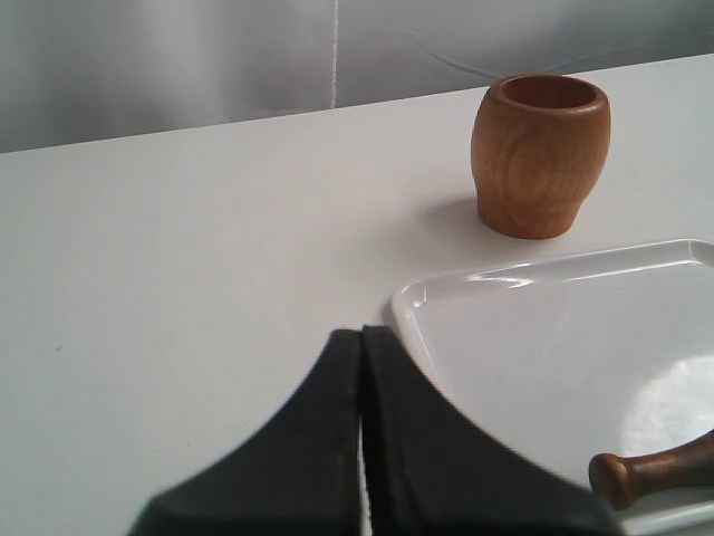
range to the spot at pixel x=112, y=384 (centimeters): 37.3
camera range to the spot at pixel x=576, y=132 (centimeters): 34.0
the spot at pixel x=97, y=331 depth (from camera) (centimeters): 40.8
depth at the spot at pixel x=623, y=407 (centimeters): 29.1
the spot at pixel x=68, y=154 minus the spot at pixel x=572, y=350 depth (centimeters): 29.3
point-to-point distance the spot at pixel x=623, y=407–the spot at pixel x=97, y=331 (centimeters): 35.1
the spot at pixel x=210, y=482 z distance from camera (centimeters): 6.0
